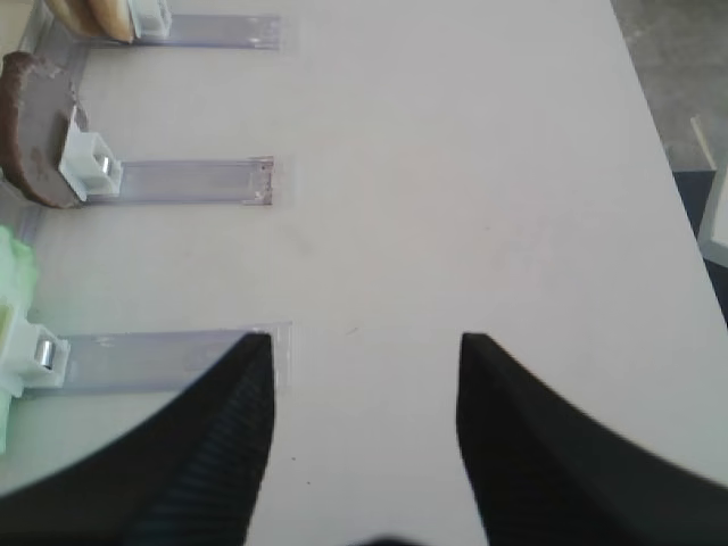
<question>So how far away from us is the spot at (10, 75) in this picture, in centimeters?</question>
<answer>29.3 cm</answer>
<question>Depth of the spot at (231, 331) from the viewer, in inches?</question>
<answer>13.1 in</answer>
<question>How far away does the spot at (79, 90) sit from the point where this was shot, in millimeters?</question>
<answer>417 mm</answer>
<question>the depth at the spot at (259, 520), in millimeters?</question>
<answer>284 mm</answer>
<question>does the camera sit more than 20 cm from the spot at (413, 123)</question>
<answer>Yes</answer>
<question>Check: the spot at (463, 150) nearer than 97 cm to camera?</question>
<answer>Yes</answer>
